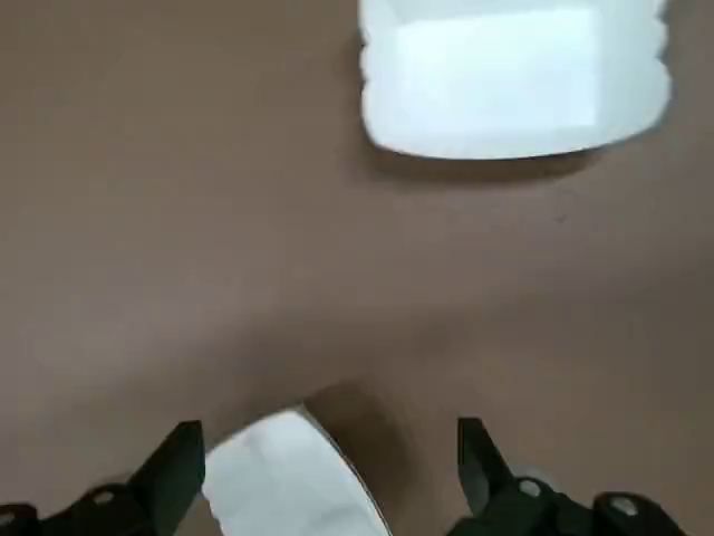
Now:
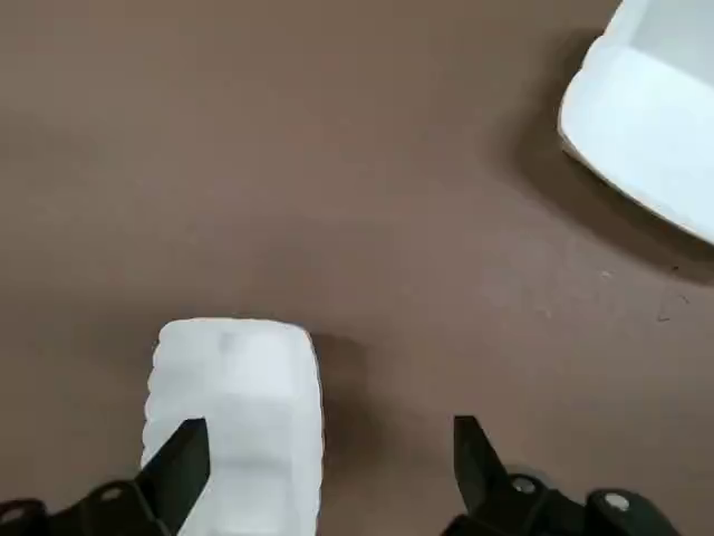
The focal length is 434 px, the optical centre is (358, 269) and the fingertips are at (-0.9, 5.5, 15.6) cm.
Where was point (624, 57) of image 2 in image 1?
[400, 37]
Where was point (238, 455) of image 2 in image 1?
[314, 518]
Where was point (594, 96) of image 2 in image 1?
[395, 92]
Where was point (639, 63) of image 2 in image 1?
[416, 31]
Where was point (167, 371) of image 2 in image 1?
[222, 492]
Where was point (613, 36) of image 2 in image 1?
[379, 27]
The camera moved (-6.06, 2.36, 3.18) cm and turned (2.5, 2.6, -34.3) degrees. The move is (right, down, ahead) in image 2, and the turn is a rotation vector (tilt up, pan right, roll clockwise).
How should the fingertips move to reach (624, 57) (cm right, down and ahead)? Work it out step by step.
Same point in image 1: (400, 37)
Lens distortion: small
Without the rotation = (400, 37) rotated by (-2.5, -2.6, 34.3) degrees = (495, 118)
Shift in x = 495 - 624 = -129 px
Pixels from centre = 495 - 358 = 137 px
Depth = (focal length * move right - pixels from centre * move ahead) / shift = (434 * (-6.06) - 137 * 3.18) / (-129) = (-2630.04 - 435.66) / (-129) = -3065.7 / (-129) = 23.8 cm
Right of the camera: about 14.8 cm
Down from the camera: about -11.8 cm
Offset = (right, down, depth) - fingertips = (14.8, -11.8, 23.8) - (-0.9, 5.5, 15.6) = (15.7, -17.3, 8.2) cm
Would closing now pinch that exact spot? no
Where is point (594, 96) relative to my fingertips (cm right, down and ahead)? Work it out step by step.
Same point in image 1: (395, 92)
Lens distortion: small
Without the rotation = (395, 92) rotated by (-2.5, -2.6, 34.3) degrees = (462, 158)
Shift in x = 462 - 594 = -132 px
Pixels from centre = 462 - 358 = 104 px
Depth = (focal length * move right - pixels from centre * move ahead) / shift = (434 * (-6.06) - 104 * 3.18) / (-132) = (-2630.04 - 330.72) / (-132) = -2960.76 / (-132) = 22.4 cm
Right of the camera: about 12.3 cm
Down from the camera: about -9.1 cm
Offset = (right, down, depth) - fingertips = (12.3, -9.1, 22.4) - (-0.9, 5.5, 15.6) = (13.2, -14.6, 6.8) cm
Would closing now pinch that exact spot? no
